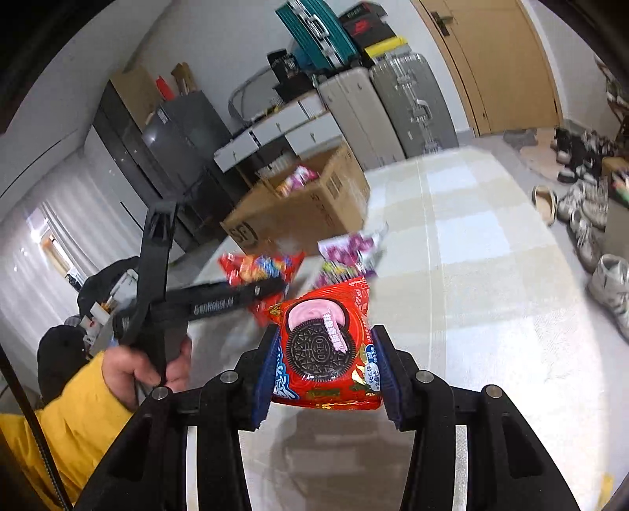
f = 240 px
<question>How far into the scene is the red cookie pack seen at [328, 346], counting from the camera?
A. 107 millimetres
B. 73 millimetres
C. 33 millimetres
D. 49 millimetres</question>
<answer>A.</answer>
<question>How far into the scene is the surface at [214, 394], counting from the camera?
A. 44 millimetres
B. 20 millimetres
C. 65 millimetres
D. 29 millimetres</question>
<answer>C.</answer>
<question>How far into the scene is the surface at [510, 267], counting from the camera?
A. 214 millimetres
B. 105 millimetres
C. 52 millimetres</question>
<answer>A.</answer>
